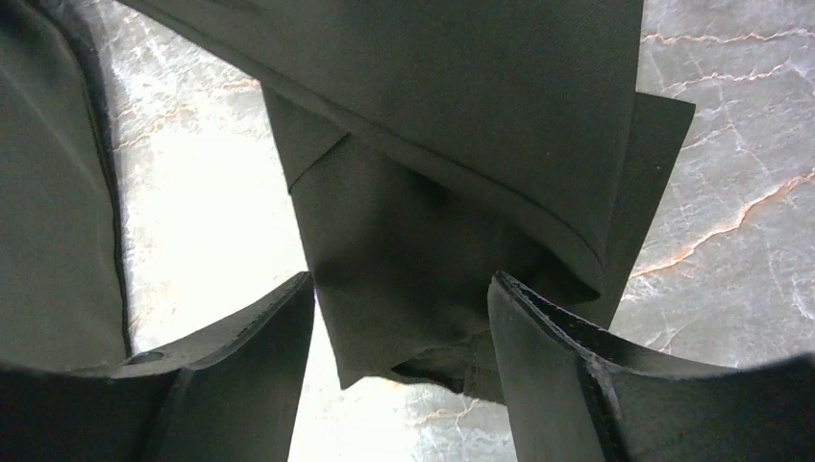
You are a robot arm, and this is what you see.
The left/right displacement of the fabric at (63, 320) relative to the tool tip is 6.6 inches to the left.
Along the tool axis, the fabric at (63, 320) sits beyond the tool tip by 0.6 inches.
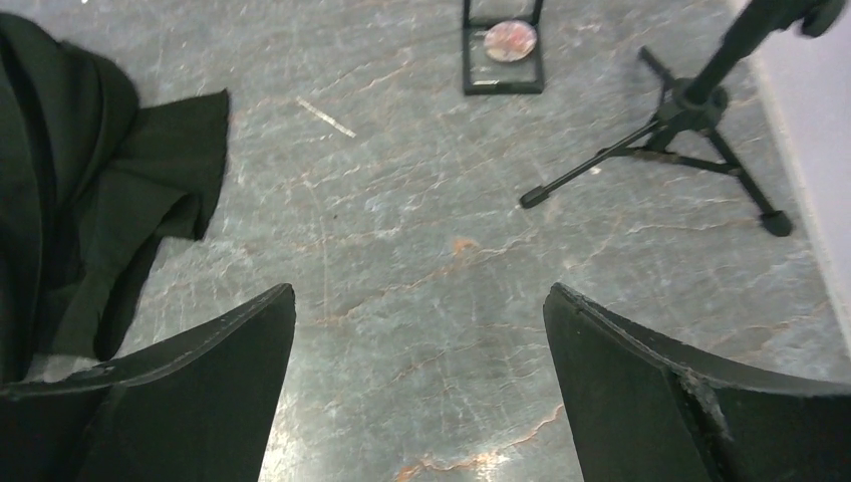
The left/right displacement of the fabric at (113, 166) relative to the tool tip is 10.2 inches to the left.
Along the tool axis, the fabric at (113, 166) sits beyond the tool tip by 7.8 inches.
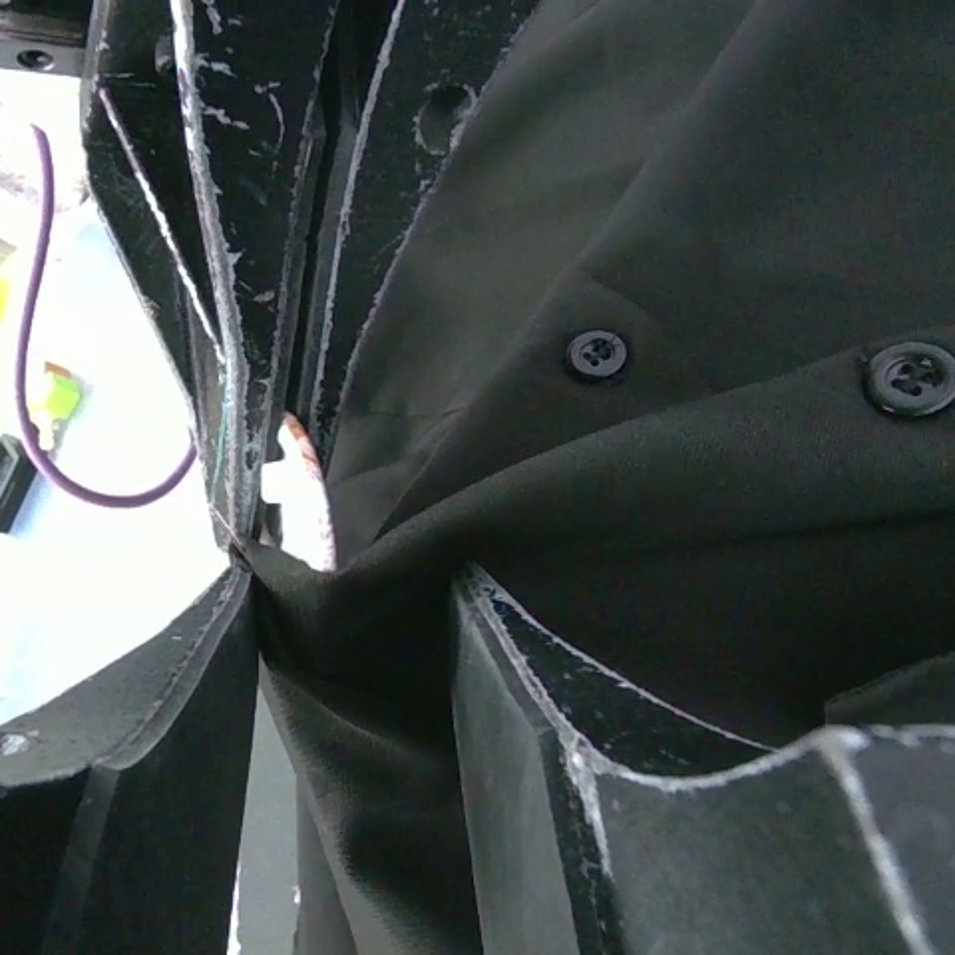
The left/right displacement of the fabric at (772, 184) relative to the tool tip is 4.1 inches to the right.
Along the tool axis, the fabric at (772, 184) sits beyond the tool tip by 4.3 inches.
